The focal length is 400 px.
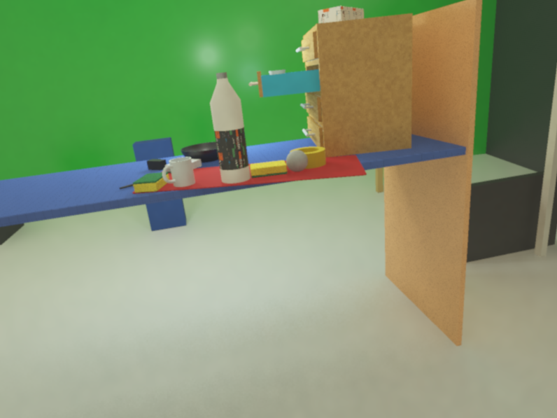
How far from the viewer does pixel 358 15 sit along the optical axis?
4.761 feet

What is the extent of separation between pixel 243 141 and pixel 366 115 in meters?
0.454

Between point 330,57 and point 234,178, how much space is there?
0.510 m

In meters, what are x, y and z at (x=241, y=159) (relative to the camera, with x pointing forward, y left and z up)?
(1.161, 0.110, 0.146)

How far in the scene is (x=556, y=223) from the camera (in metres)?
2.250

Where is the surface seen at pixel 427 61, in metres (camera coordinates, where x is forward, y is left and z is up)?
(1.464, -0.551, 0.542)

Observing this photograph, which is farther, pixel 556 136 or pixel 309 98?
pixel 556 136

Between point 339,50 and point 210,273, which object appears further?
point 210,273

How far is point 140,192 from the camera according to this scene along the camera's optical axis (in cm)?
118.3

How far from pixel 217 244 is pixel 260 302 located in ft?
2.870

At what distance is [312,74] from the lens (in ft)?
4.331

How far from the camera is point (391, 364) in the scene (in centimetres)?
152.3

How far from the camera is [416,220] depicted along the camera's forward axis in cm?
173.7

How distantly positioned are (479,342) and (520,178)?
992 mm

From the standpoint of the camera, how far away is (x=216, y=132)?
1.142m

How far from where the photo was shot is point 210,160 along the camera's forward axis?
1.508 meters

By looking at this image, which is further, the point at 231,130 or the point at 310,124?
the point at 310,124
